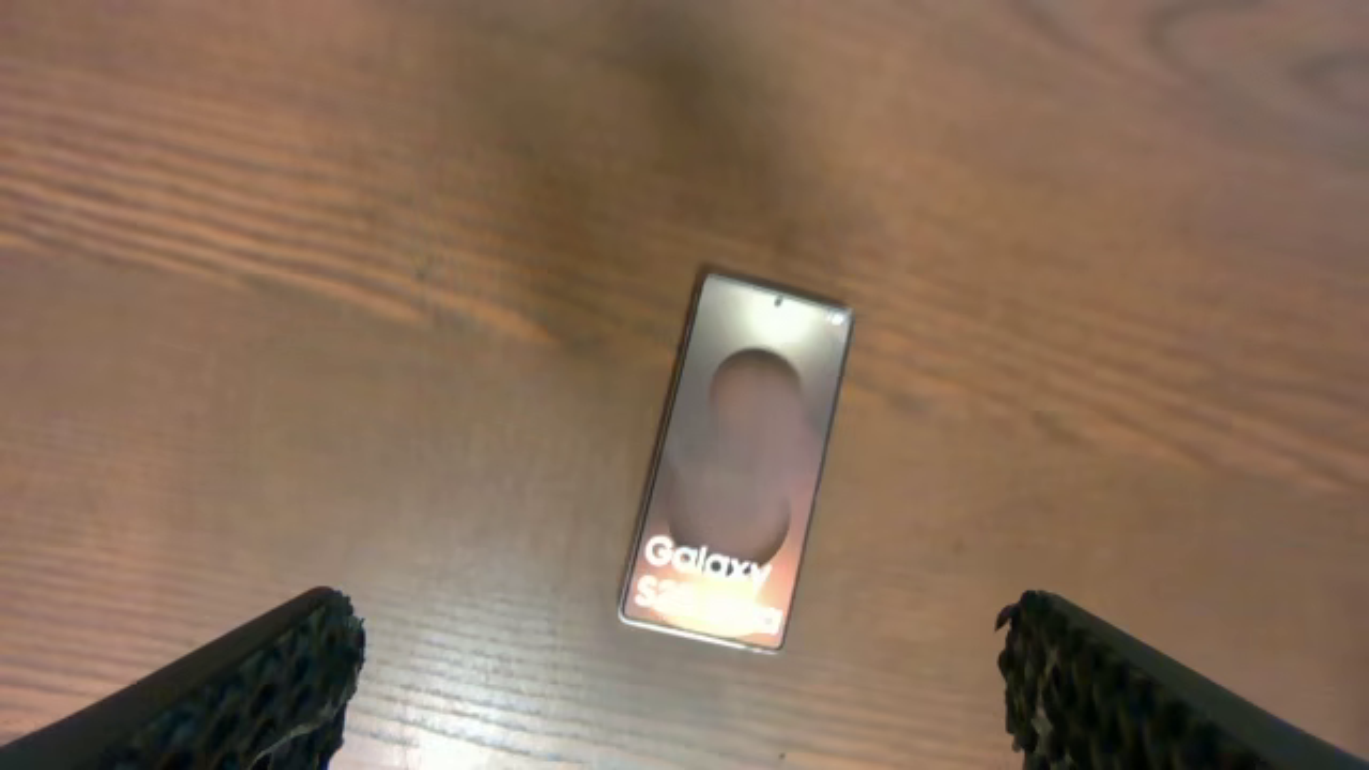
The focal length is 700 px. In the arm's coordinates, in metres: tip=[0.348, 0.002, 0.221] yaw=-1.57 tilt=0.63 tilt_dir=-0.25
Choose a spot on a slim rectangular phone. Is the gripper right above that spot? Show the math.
Slim rectangular phone: pixel (715, 559)
Going straight down, the gripper lands at: (594, 534)
Error right in the picture ~ 0.054 m
Error up in the picture ~ -0.010 m
Picture right, in the arm's axes = (cos(yaw), sin(yaw)) = (cos(-1.57), sin(-1.57)) = (0.001, -1.000)
Picture up, in the arm's axes = (-sin(yaw), cos(yaw)) = (1.000, 0.001)
Move = error right * picture right + error up * picture up = 0.054 * (0.001, -1.000) + (-0.010) * (1.000, 0.001) = (-0.010, -0.054) m
Target = tip + move = (0.348, 0.002) + (-0.010, -0.054) = (0.338, -0.052) m
Length of the move = sqrt((-0.010)**2 + (-0.054)**2) = 0.055 m
Lined up (within 0.02 m)? 0.055 >= 0.02, so no
